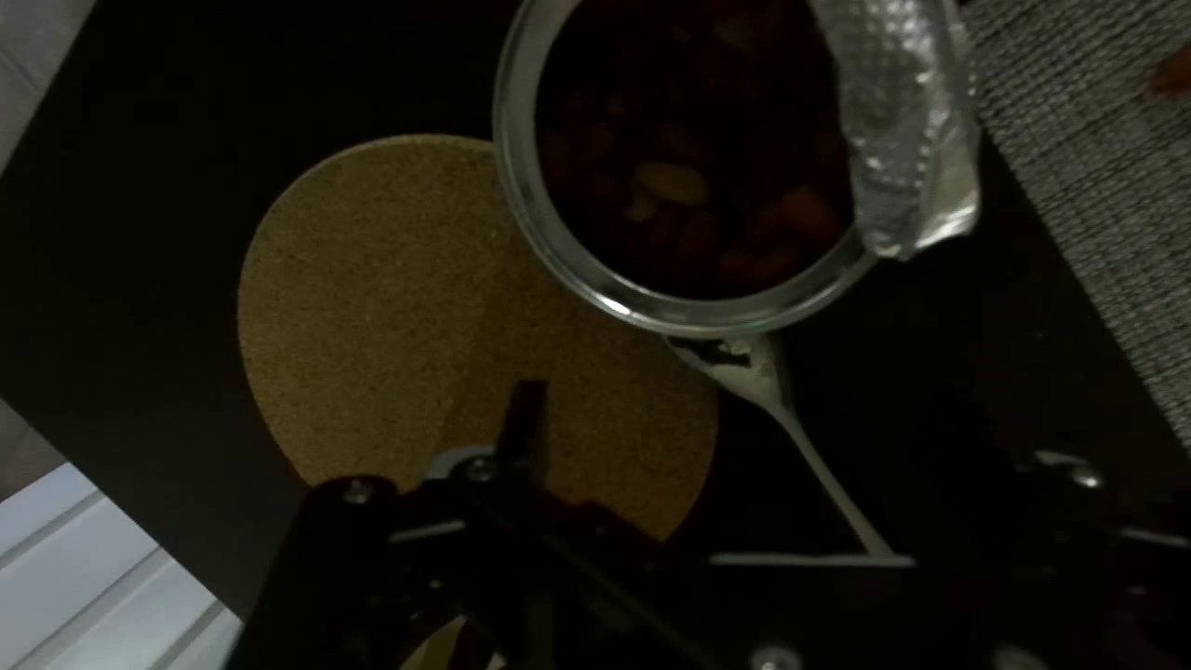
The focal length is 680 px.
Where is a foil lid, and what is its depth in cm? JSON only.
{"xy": [899, 45], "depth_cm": 12.1}
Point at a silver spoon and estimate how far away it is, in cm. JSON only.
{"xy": [738, 361], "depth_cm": 20.6}
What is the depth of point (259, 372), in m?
0.270
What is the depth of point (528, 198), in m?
0.154
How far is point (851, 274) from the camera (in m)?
0.142
